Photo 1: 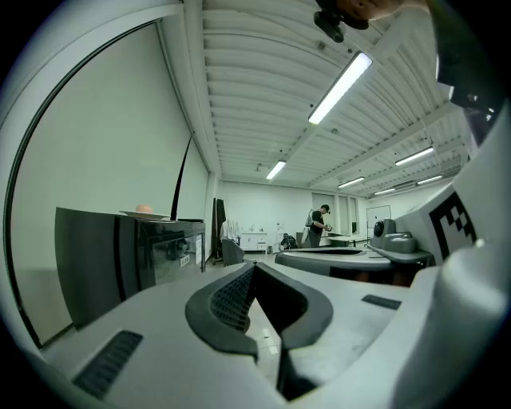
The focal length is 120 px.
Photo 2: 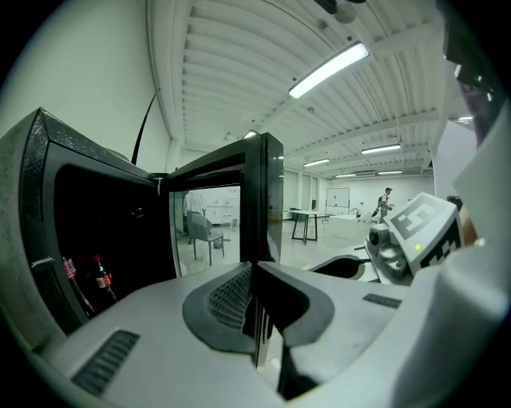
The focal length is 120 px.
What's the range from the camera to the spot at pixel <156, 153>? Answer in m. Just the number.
1.78

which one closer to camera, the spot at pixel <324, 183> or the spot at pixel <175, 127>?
spot at pixel <175, 127>

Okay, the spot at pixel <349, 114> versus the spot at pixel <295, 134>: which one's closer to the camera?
spot at pixel <349, 114>

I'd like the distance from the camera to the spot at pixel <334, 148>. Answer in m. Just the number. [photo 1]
2.53

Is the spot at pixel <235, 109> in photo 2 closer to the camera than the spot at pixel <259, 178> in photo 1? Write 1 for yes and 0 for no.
1

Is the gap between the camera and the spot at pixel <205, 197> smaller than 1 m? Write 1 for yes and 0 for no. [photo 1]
0

